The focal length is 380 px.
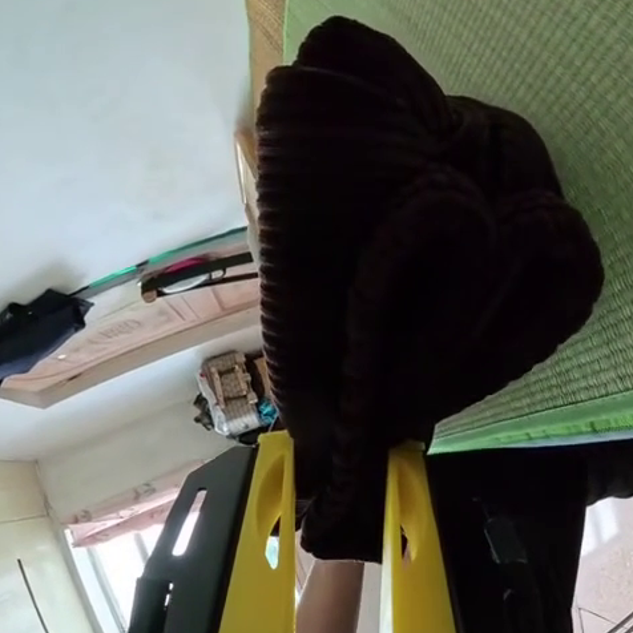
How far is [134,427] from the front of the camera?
4905 mm

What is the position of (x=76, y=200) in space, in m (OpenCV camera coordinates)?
(-1.117, -0.632, 1.632)

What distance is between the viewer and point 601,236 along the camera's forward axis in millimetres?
304

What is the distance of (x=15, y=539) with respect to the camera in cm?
353.9

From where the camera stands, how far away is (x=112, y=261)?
2183mm

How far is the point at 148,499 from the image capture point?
15.132 ft

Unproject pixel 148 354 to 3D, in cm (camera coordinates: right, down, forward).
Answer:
(-171.4, 30.0, 368.5)

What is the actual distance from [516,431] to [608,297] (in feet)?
0.853

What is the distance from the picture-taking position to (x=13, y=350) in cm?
206.5

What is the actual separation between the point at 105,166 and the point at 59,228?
1.457 feet

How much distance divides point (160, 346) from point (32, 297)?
5.688ft

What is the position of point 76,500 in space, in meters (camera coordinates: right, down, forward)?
(-3.763, 2.470, 4.618)

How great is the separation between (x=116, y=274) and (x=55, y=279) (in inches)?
15.42

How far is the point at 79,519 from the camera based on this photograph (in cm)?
451.6

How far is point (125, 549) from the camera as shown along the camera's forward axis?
4.751m

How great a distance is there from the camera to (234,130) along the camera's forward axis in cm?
167.4
